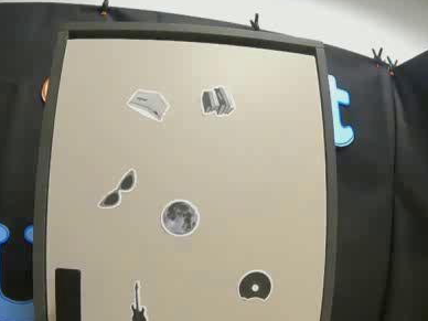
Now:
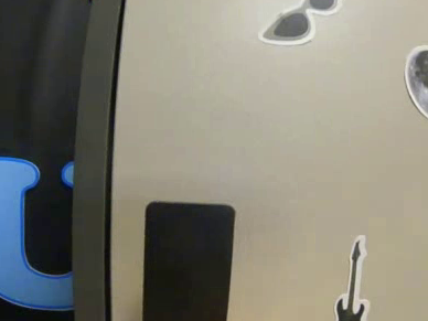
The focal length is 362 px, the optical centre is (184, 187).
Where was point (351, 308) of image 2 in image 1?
[138, 308]
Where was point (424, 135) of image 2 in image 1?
[169, 241]
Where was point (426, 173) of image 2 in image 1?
[168, 257]
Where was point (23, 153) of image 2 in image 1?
out of view
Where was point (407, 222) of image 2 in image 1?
[159, 277]
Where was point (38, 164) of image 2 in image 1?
[8, 226]
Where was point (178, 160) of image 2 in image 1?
[67, 253]
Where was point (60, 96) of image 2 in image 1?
[22, 177]
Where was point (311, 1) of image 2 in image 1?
[121, 185]
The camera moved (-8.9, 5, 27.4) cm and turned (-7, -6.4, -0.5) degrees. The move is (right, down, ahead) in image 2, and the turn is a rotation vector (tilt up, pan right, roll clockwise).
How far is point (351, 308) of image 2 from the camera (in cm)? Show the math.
Same point in image 1: (138, 308)
Lens distortion: too large to triangulate
Estimated depth ≈ 14.9 cm
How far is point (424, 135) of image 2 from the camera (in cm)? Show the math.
Same point in image 1: (169, 241)
Lens distortion: too large to triangulate
Estimated depth ≈ 14.6 cm
